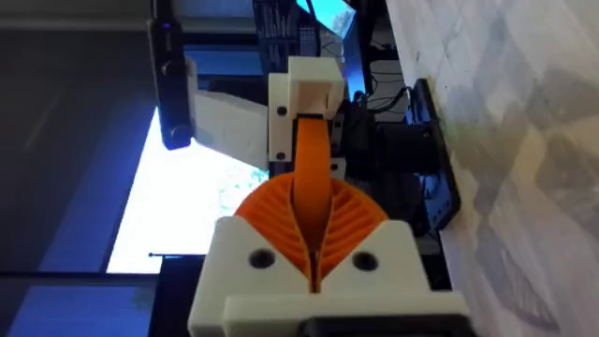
| the spot at pixel (475, 304) depth value | 32.8 centimeters |
| the spot at pixel (321, 87) vs the spot at pixel (286, 139) nearer camera | the spot at pixel (321, 87) |
| the spot at pixel (225, 139) depth from viewpoint | 33.4 centimeters |
| relative depth the spot at pixel (403, 140) wrt the spot at pixel (213, 94) | 7.6 centimeters |
